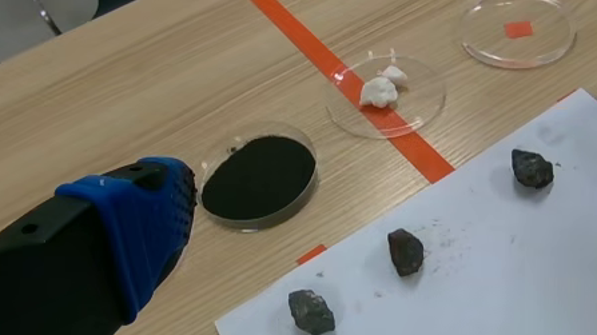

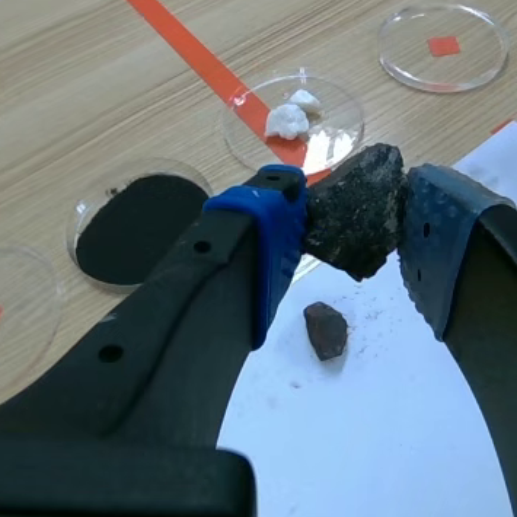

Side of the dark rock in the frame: right.
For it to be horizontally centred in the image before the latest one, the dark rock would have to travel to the left.
